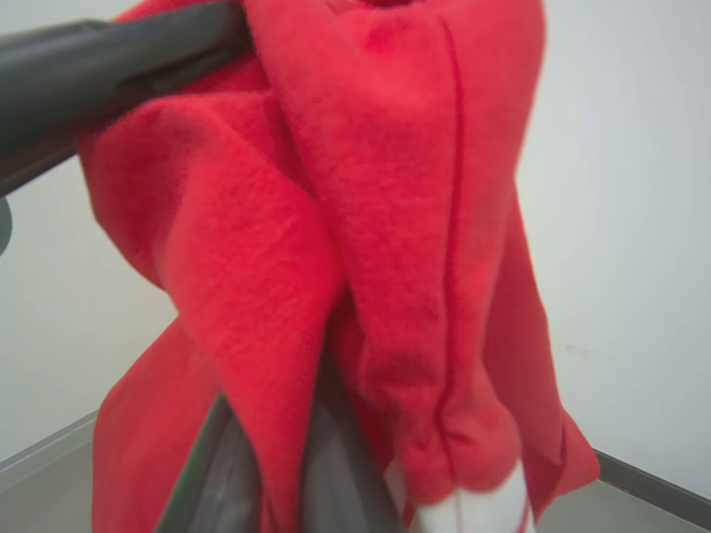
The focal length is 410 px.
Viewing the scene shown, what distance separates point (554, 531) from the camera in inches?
22.41

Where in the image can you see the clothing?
(414,183)

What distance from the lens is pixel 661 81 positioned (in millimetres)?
474

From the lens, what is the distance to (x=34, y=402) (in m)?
0.624

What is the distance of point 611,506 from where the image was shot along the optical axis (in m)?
0.599

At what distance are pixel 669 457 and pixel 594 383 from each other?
5.22 inches

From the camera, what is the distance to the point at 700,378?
1.719 ft

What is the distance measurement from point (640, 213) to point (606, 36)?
0.202 meters

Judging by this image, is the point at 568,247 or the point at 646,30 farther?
the point at 568,247

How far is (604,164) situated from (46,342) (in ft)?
2.887

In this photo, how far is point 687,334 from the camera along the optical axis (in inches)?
20.56

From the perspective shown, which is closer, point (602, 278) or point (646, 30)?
point (646, 30)

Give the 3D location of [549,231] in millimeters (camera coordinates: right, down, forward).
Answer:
(263, -47, 597)

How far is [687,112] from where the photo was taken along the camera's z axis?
1.531 ft

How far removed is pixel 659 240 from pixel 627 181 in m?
0.079

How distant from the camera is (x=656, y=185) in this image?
1.651 feet

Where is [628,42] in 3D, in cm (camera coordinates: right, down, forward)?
(29.0, -23.9, 48.2)
